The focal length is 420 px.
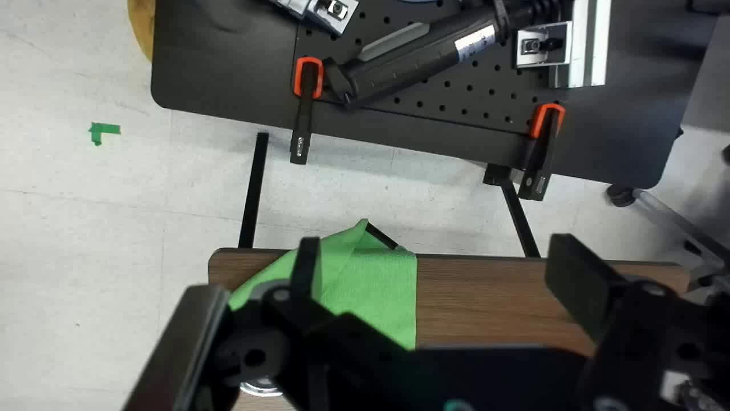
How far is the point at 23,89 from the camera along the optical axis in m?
1.031

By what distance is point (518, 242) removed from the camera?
1.282 m

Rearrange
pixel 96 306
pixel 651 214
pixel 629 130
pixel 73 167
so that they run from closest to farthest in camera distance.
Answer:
pixel 629 130 < pixel 73 167 < pixel 96 306 < pixel 651 214

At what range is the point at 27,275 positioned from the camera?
1.152m

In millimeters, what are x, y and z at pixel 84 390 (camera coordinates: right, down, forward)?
(-848, 554, 1264)

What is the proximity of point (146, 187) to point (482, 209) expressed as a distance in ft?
3.102

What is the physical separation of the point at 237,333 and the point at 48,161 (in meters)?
1.259

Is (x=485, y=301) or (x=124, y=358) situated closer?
(x=485, y=301)

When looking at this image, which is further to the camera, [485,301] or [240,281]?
[485,301]

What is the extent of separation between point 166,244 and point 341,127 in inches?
34.93

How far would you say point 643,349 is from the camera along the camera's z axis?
86 millimetres

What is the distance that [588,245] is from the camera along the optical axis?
4.398 feet

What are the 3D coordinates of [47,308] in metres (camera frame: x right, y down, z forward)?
(-0.898, 0.287, 1.182)

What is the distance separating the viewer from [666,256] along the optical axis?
1.375 m

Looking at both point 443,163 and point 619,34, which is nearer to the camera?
point 619,34

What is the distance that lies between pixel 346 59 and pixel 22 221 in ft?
3.705

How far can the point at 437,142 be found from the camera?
1.610ft

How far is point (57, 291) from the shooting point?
117.2 cm

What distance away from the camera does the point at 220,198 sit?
1.144 metres

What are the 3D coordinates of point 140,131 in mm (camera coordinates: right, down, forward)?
(-582, -194, 1084)

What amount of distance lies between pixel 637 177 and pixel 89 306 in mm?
1348

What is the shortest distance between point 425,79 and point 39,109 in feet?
3.511

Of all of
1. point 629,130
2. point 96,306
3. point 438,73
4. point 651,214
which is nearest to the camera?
point 438,73
